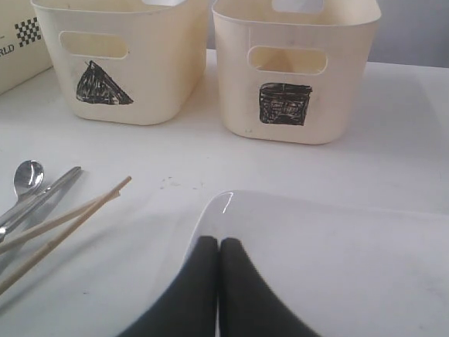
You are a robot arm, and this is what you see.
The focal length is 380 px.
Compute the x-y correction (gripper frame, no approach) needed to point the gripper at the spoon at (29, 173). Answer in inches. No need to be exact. The in-plane displacement from the gripper axis to the spoon at (29, 173) amounts to 8 inches left and 3 inches down.
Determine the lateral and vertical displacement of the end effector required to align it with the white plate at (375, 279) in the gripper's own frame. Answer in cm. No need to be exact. Move the gripper 13 centimetres right and 13 centimetres down.
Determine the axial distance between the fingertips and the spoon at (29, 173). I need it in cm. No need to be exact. Around 27 centimetres forward.
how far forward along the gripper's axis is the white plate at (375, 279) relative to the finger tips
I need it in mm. Roughly 155 millimetres.
